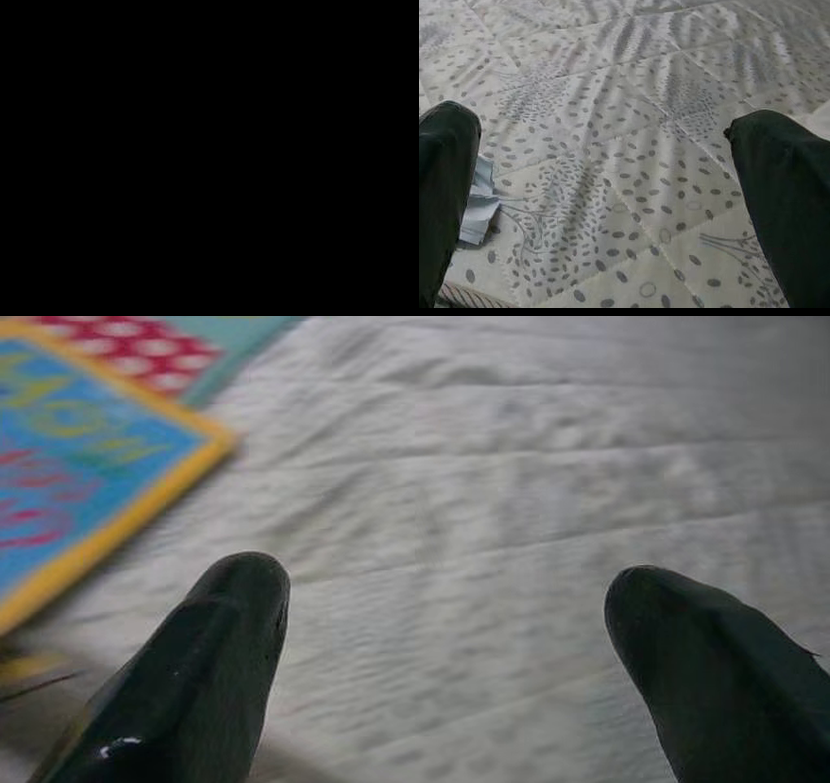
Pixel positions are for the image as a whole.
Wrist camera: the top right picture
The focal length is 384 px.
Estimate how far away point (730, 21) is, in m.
0.561
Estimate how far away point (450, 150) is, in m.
0.077
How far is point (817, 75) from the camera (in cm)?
47.2
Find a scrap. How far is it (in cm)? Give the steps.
Location: (477, 205)
Edge pixels: (474, 244), (492, 165)
Apparent span = √((492 - 474)² + (244 - 165)²) = 81 px
Physical span ≈ 5.8 cm
Depth = focal length · physical span / apparent span = 384 · 5.8 / 81 = 27.5 cm
